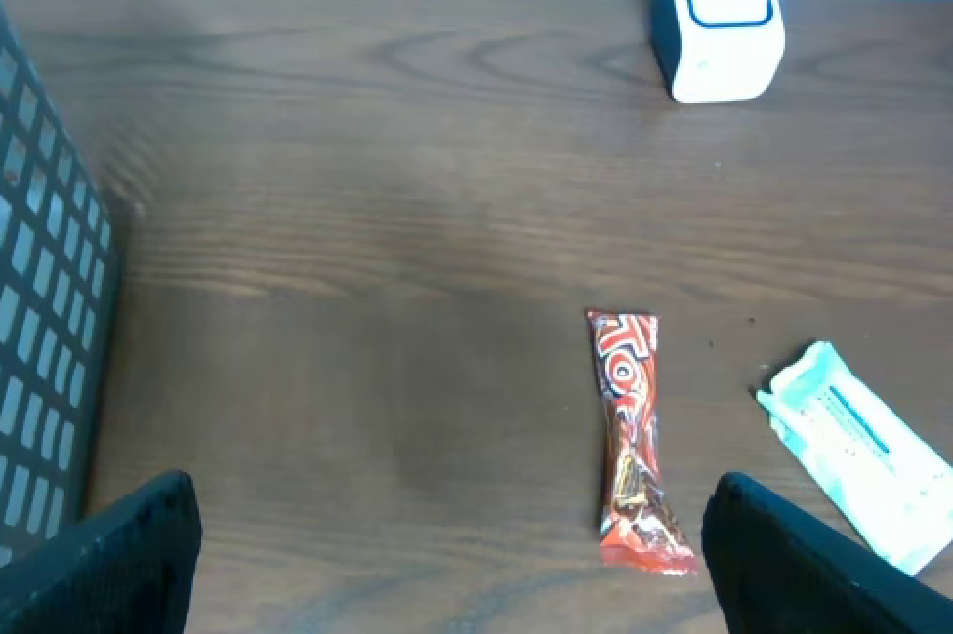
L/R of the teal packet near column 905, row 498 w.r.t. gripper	right
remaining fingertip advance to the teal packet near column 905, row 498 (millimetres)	208
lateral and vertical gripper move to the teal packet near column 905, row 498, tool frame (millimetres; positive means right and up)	(271, -205)
